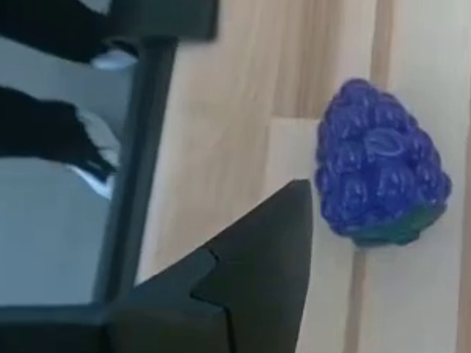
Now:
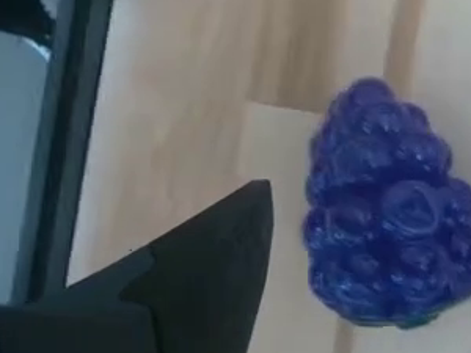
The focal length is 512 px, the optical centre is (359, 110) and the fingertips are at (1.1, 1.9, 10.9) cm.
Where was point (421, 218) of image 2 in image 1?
[392, 149]
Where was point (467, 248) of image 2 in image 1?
[429, 175]
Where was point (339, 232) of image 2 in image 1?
[338, 168]
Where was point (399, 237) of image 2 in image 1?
[378, 164]
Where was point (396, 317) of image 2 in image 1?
[381, 224]
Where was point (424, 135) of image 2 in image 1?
[394, 104]
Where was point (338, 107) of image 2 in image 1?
[334, 98]
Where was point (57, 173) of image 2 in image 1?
[131, 192]
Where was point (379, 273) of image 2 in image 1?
[366, 190]
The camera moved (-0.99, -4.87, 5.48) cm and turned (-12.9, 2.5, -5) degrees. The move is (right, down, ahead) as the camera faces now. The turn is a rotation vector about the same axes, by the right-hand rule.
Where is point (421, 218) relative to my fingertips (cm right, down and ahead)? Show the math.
Match in image 1: (392, 149)
Lens distortion: small
With the camera's turn undone = (392, 149) rotated by (12.9, -2.5, 5) degrees = (371, 35)
Shift in y = 35 − 218 = -183 px
Pixels from centre = 35 − 110 = -75 px
Depth = (focal length × move down − pixels from centre × move ahead) ÷ shift = (512 × (-4.87) − (-75) × 5.48) ÷ (-183) = (-2493.44 − (-411)) ÷ (-183) = -2082.44 ÷ (-183) = 11.4 cm
Right of the camera = (x − centre x) × depth ÷ focal length = (421 − 359) × 11.4 ÷ 512 = 1.4 cm
Down from the camera = (y − centre y) × depth ÷ focal length = (218 − 110) × 11.4 ÷ 512 = 2.4 cm
Offset = (right, down, depth) − fingertips = (1.4, 2.4, 11.4) − (1.1, 1.9, 10.9) = (0.3, 0.5, 0.5) cm
Would closing now pinch that exact spot? yes
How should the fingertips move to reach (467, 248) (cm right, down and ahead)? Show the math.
Match in image 1: (429, 175)
Lens distortion: small
With the camera's turn undone = (429, 175) rotated by (12.9, -2.5, 5) degrees = (405, 64)
Shift in y = 64 − 248 = -184 px
Pixels from centre = 64 − 110 = -46 px
Depth = (focal length × move down − pixels from centre × move ahead) ÷ shift = (512 × (-4.87) − (-46) × 5.48) ÷ (-184) = (-2493.44 − (-252.08)) ÷ (-184) = -2241.36 ÷ (-184) = 12.2 cm
Right of the camera = (x − centre x) × depth ÷ focal length = (467 − 359) × 12.2 ÷ 512 = 2.6 cm
Down from the camera = (y − centre y) × depth ÷ focal length = (248 − 110) × 12.2 ÷ 512 = 3.3 cm
Offset = (right, down, depth) − fingertips = (2.6, 3.3, 12.2) − (1.1, 1.9, 10.9) = (1.5, 1.4, 1.3) cm
Would closing now pinch that exact spot? no
